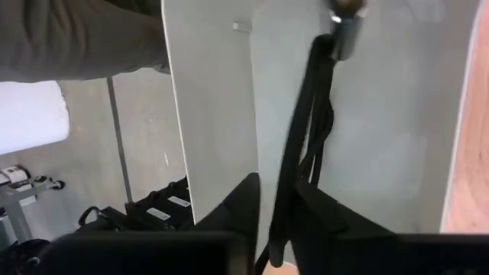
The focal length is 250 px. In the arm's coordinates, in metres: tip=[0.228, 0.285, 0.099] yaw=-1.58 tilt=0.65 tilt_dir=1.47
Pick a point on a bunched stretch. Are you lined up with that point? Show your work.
Bunched stretch: at (286, 210)
Going straight down, the gripper lands at: (336, 133)
Gap right in the image ≈ 0.017 m, after correcting for the viewing angle (in raw pixels, the point is left of the landing spot)
Gap up in the image ≈ -0.001 m
Image right, in the arm's axes = (cos(yaw), sin(yaw)) = (cos(-1.58), sin(-1.58)) = (-0.009, -1.000)
Image up, in the arm's axes = (-sin(yaw), cos(yaw)) = (1.000, -0.009)
Move = gap right × image right + gap up × image up = 0.017 × (-0.009, -1.000) + (-0.001) × (1.000, -0.009) = (-0.001, -0.017) m
Target = tip + move = (0.228, 0.285) + (-0.001, -0.017) = (0.227, 0.268) m
Length of the move = √((-0.001)² + (-0.017)²) = 0.017 m
Lined up (within 0.02 m)? 0.017 < 0.02, so yes
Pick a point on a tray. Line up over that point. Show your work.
Tray: at (207, 92)
Going straight down, the gripper lands at: (336, 133)
Gap right in the image ≈ -0.068 m
Gap up in the image ≈ 0.031 m
Image right, in the arm's axes = (cos(yaw), sin(yaw)) = (cos(-1.58), sin(-1.58)) = (-0.009, -1.000)
Image up, in the arm's axes = (-sin(yaw), cos(yaw)) = (1.000, -0.009)
Move = gap right × image right + gap up × image up = -0.068 × (-0.009, -1.000) + 0.031 × (1.000, -0.009) = (0.032, 0.068) m
Target = tip + move = (0.228, 0.285) + (0.032, 0.068) = (0.260, 0.353) m
Length of the move = √(0.032² + 0.068²) = 0.075 m
Lined up before the move (within 0.02 m)? 0.075 ≥ 0.02, so no
